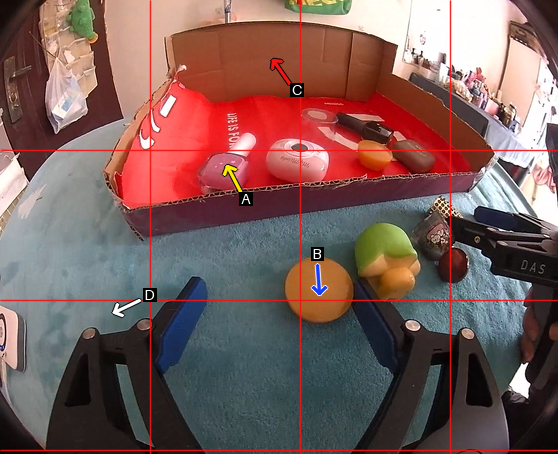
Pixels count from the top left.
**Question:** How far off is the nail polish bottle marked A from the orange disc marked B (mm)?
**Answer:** 113 mm

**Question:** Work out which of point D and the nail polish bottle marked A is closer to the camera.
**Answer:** point D

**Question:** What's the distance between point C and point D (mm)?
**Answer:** 363 mm

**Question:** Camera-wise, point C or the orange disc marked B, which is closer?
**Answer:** the orange disc marked B

